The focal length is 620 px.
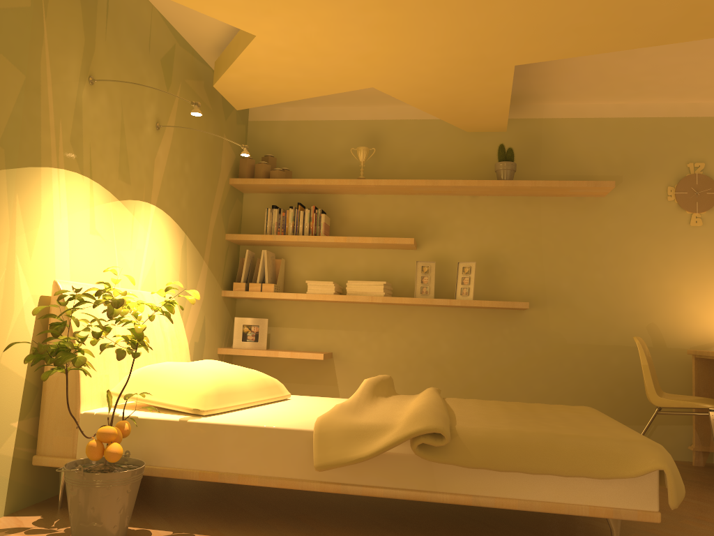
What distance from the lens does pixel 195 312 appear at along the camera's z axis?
3906mm

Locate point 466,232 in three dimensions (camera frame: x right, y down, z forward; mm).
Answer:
(775, -255, 4394)

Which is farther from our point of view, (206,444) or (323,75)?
(323,75)

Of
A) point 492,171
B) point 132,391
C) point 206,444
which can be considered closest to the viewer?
point 206,444

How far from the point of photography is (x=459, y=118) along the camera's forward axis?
404 centimetres

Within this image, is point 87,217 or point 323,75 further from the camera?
point 323,75

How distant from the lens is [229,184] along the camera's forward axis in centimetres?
440

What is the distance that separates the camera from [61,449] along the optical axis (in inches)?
94.0

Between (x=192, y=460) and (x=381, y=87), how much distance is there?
7.60 ft

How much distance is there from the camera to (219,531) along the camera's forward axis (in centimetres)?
224

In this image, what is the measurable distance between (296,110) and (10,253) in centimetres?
279

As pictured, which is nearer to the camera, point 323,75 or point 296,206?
point 323,75

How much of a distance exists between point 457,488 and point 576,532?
0.66m

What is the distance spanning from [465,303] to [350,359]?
0.95 m

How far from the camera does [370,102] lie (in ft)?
14.9

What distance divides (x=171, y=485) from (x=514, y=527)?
1527 mm

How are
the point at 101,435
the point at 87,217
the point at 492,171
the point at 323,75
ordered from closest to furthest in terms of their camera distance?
the point at 101,435 < the point at 87,217 < the point at 323,75 < the point at 492,171

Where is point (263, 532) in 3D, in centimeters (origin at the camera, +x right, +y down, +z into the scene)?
(-34, 96, 225)

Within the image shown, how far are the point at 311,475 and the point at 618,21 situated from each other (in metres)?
2.31

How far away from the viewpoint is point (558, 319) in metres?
4.23

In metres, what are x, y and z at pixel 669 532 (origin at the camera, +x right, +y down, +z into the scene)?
(1.25, 1.06, 2.48)

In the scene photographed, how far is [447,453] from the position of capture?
208cm

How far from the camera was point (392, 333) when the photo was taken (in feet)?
14.4
